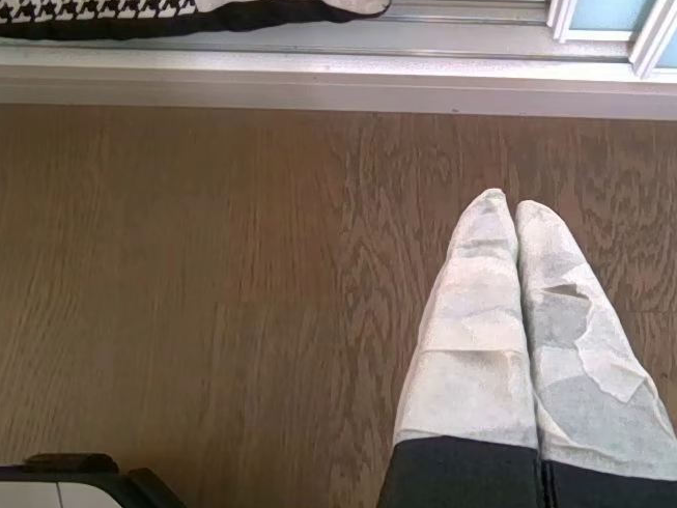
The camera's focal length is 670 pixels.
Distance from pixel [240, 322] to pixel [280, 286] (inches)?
approximately 2 inches
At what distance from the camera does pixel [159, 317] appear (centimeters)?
approximately 73 centimeters
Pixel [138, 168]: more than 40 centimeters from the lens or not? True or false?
true
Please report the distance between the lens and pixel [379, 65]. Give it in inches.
approximately 27 inches
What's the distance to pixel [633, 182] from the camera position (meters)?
approximately 0.68 meters
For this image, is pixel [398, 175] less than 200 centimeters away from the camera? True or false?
true
